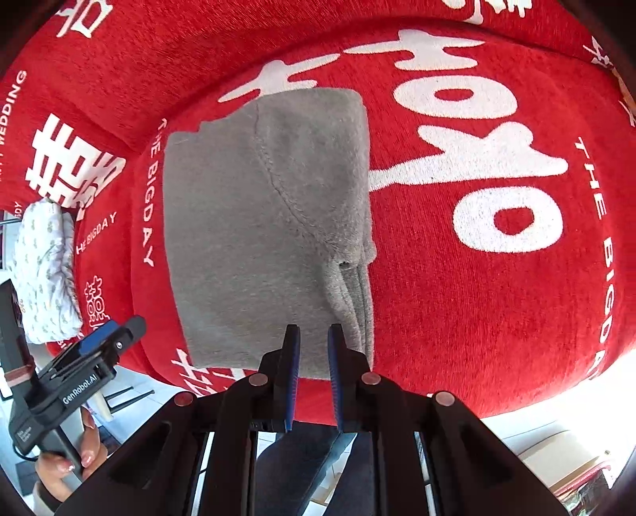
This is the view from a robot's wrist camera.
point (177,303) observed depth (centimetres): 24.4
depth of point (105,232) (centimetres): 43.1
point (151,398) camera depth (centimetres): 122.9
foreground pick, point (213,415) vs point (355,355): point (213,415)
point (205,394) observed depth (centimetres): 33.7
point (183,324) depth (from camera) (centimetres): 24.6
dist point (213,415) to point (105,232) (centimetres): 61.8
